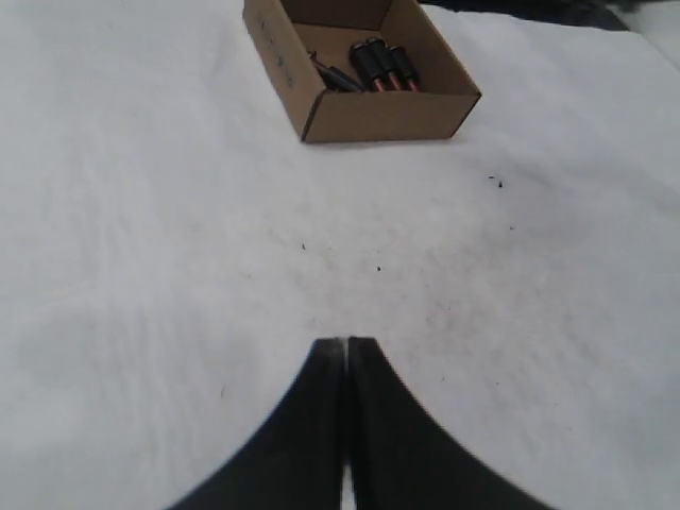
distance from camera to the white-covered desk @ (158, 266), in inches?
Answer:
The white-covered desk @ (158, 266) sits about 11.3 in away.
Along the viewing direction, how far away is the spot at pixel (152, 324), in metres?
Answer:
Its depth is about 0.266 m.
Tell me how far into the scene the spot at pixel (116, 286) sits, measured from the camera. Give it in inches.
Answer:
Depth: 10.7 in.
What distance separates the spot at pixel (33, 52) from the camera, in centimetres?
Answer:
Estimated at 34.5 cm.
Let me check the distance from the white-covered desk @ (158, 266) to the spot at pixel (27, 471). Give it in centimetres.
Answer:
Roughly 11.0 cm.
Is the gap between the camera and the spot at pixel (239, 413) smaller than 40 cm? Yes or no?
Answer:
yes
